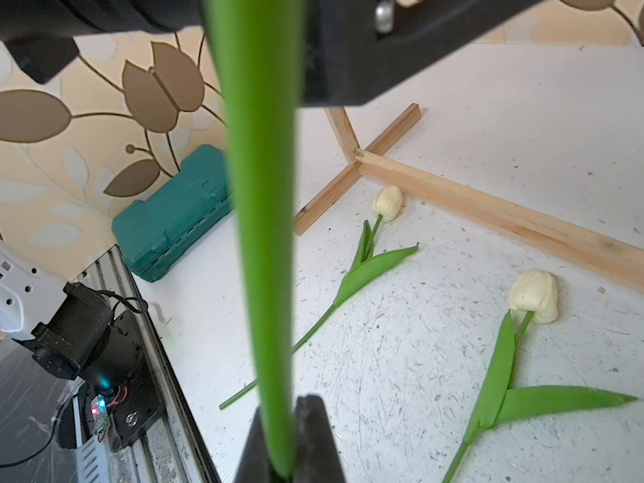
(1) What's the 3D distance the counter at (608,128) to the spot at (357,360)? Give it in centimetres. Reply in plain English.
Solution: As the crow flies, the counter at (608,128) to the spot at (357,360) is 37.5 centimetres.
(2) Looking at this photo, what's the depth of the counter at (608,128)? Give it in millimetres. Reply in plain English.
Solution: Measured from the camera, the counter at (608,128) is 455 millimetres away.
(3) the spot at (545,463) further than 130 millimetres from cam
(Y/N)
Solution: Y
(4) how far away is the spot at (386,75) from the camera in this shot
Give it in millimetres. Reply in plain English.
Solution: The estimated depth of the spot at (386,75) from the camera is 86 millimetres.
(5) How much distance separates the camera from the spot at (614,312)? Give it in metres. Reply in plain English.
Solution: The camera sees the spot at (614,312) at a depth of 0.341 metres.
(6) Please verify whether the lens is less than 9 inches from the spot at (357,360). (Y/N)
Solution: N
